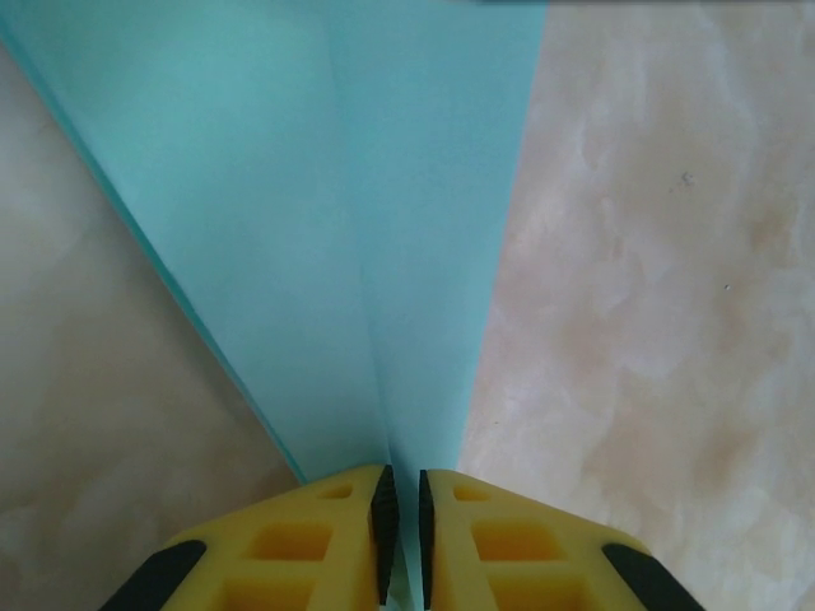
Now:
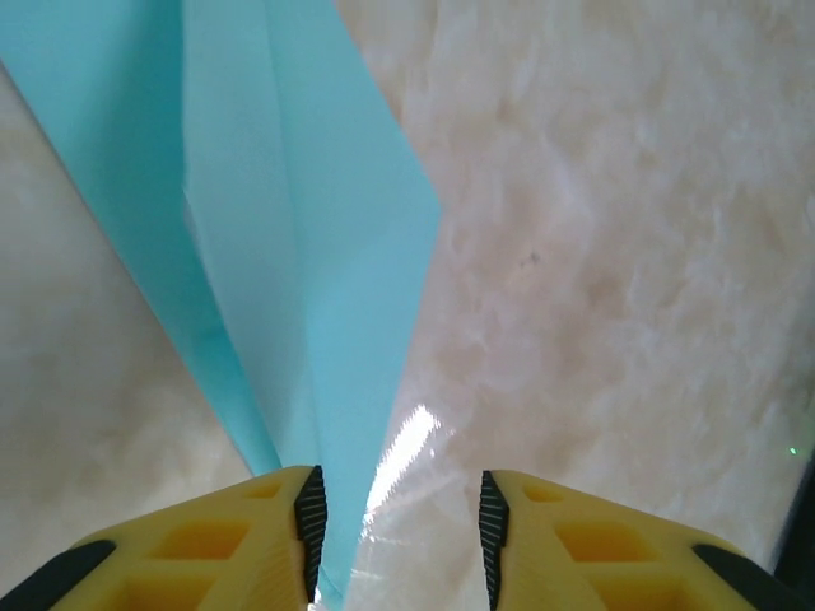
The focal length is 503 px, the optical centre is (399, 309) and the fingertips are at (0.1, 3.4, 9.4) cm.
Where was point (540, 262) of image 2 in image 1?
[693, 185]
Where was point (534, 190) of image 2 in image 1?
[683, 81]
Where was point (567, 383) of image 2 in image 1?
[726, 362]
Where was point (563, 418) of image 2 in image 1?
[722, 410]
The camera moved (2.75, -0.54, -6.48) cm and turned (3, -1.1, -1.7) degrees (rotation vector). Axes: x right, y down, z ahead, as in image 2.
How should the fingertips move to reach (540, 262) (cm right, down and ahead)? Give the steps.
In image 1: (693, 185)
Lens distortion: small
With the camera's turn undone = (693, 185) rotated by (-3, 1.1, 1.7) degrees = (706, 220)
Parallax in x = 706 - 540 = 166 px
Pixels from centre = 706 - 399 = 307 px
Depth = (focal length × move right - pixels from centre × move ahead) / parallax = (503 × 2.75 - 307 × (-6.48)) / 166 = (1383.25 - (-1989.36)) / 166 = 3372.61 / 166 = 20.3 cm
Right of the camera = (x - centre x) × depth / focal length = (540 - 399) × 20.3 / 503 = 5.7 cm
Down from the camera = (y - centre y) × depth / focal length = (262 - 309) × 20.3 / 503 = -1.9 cm
From the fingertips = (right, down, depth) - fingertips = (5.7, -1.9, 20.3) - (0.1, 3.4, 9.4) = (5.6, -5.3, 10.9) cm
Is that point where the fingertips would close? no
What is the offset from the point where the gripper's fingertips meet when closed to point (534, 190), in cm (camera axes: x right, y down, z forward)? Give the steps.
In image 1: (683, 81)
Lens distortion: small
With the camera's turn undone = (683, 81) rotated by (-3, 1.1, 1.7) degrees = (696, 118)
Parallax in x = 696 - 534 = 162 px
Pixels from centre = 696 - 399 = 297 px
Depth = (focal length × move right - pixels from centre × move ahead) / parallax = (503 × 2.75 - 297 × (-6.48)) / 162 = (1383.25 - (-1924.56)) / 162 = 3307.81 / 162 = 20.4 cm
Right of the camera = (x - centre x) × depth / focal length = (534 - 399) × 20.4 / 503 = 5.5 cm
Down from the camera = (y - centre y) × depth / focal length = (190 - 309) × 20.4 / 503 = -4.8 cm
From the fingertips = (right, down, depth) - fingertips = (5.5, -4.8, 20.4) - (0.1, 3.4, 9.4) = (5.4, -8.2, 11.0) cm
Is that point where the fingertips would close? no
